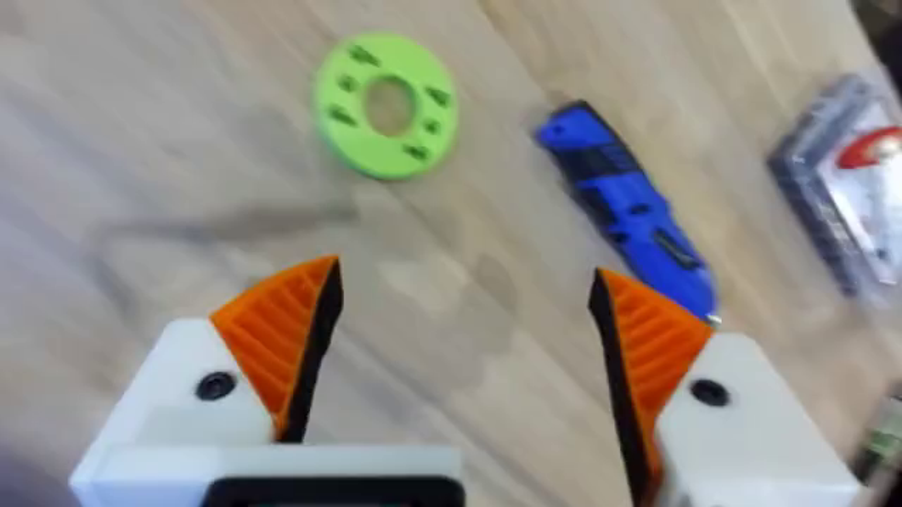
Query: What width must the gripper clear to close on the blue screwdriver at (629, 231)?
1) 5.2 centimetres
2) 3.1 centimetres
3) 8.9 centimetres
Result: 1
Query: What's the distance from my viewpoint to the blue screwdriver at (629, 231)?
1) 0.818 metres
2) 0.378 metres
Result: 2
